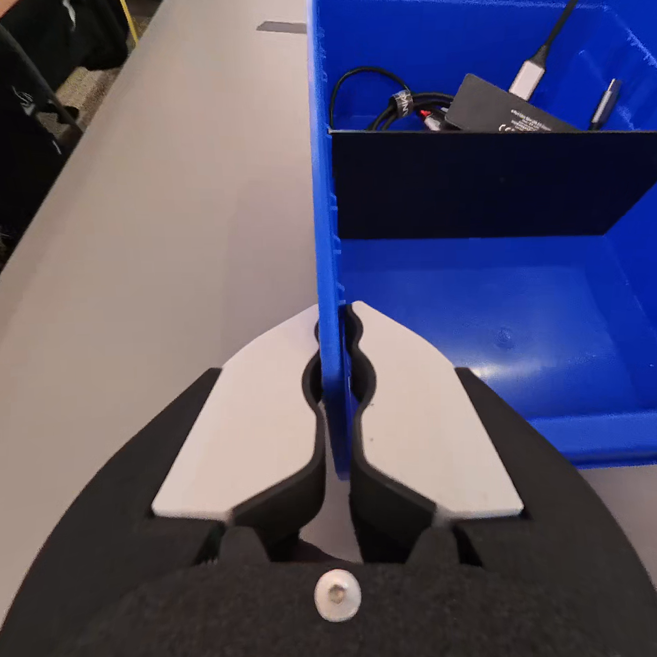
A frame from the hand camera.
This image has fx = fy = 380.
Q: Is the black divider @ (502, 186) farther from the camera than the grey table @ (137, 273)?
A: no
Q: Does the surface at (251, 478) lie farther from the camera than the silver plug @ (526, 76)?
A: no
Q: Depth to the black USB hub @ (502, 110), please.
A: It's roughly 25.0 centimeters from the lens.
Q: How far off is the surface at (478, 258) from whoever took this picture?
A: Looks like 23.9 centimeters.
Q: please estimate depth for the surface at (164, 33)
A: The surface at (164, 33) sits about 43.1 centimeters away.
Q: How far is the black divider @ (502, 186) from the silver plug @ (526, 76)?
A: Close to 9.8 centimeters.
